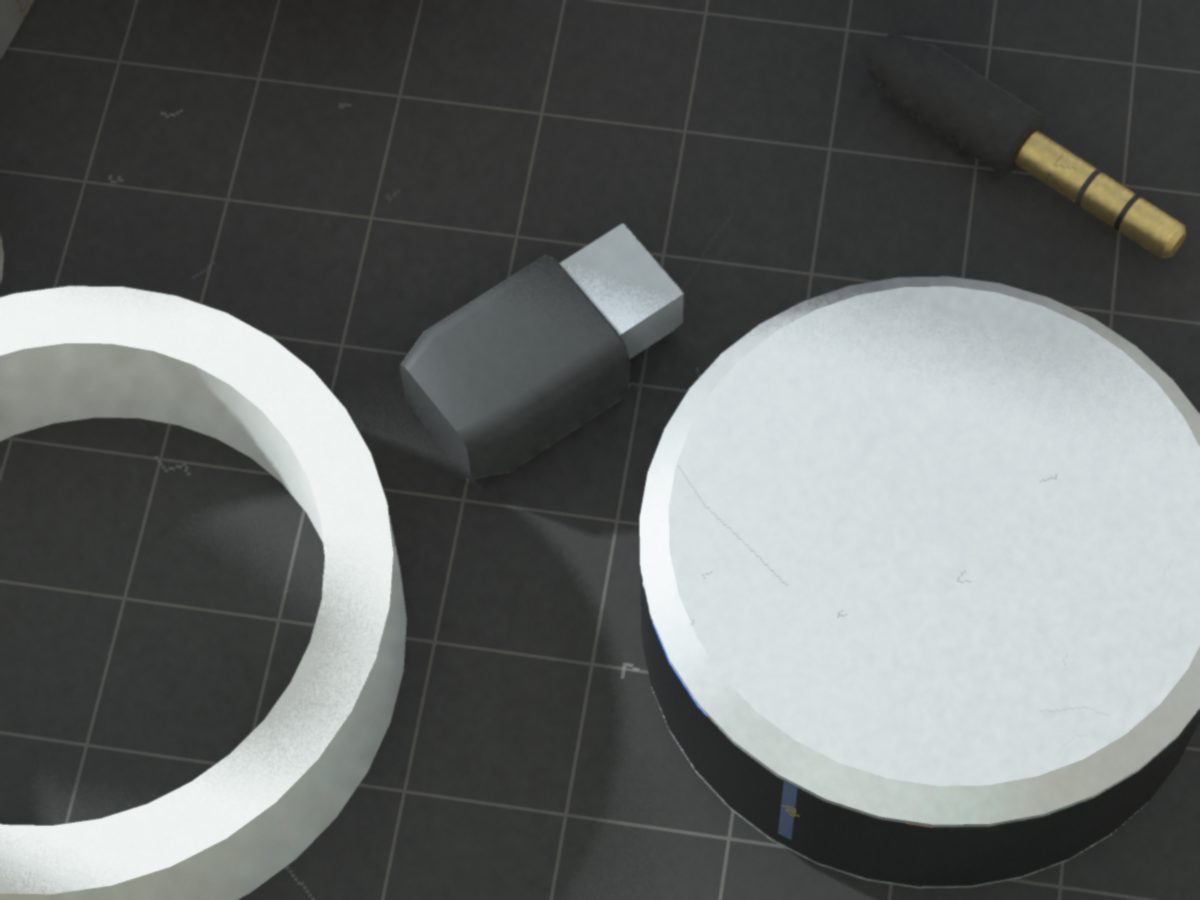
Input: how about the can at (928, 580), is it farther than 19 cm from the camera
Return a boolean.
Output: true
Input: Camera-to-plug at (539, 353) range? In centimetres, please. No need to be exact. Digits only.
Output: 42
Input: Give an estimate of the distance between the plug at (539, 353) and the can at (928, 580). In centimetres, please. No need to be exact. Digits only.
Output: 7
